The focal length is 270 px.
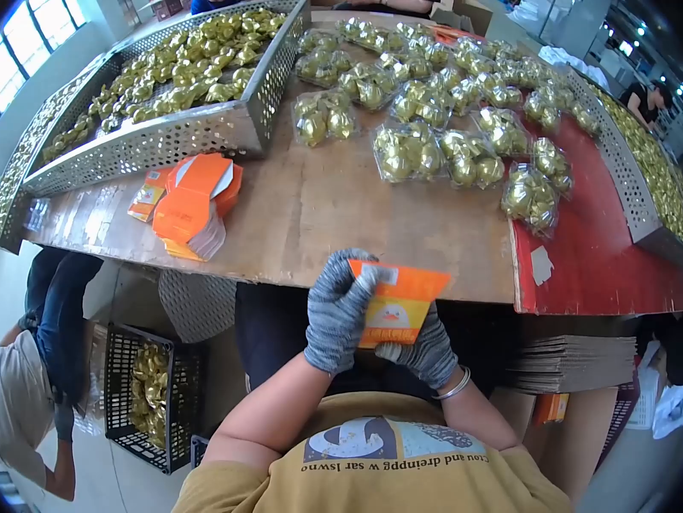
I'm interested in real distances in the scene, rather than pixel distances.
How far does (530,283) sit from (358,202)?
0.337 metres

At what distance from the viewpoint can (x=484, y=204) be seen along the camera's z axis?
1.436ft

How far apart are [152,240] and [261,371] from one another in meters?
0.328

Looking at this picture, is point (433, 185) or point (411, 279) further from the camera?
point (433, 185)

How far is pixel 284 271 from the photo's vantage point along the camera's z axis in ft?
1.302

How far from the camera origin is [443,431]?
0.785ft

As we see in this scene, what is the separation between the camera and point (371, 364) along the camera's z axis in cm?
49.4

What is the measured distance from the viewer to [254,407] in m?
0.278

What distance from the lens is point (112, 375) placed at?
556 millimetres

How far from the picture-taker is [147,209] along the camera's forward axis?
42.5cm

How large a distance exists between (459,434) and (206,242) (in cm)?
45.6

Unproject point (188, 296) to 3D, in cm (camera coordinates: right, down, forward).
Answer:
(-53.9, 13.9, 81.0)

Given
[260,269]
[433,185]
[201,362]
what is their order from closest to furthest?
[260,269] < [433,185] < [201,362]

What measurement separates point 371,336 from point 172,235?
1.113ft

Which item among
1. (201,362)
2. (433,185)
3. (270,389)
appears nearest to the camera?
(270,389)

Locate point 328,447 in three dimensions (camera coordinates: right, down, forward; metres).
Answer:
(-0.012, 0.195, 0.218)

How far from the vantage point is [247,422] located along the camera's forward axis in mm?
272

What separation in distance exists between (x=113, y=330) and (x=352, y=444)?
2.778ft

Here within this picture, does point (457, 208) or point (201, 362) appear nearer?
point (457, 208)

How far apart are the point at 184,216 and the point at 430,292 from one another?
1.244ft

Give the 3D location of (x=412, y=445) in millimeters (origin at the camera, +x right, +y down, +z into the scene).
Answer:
(77, 197, 218)

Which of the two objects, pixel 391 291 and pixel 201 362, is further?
pixel 201 362

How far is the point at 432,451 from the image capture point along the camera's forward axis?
20.5 cm
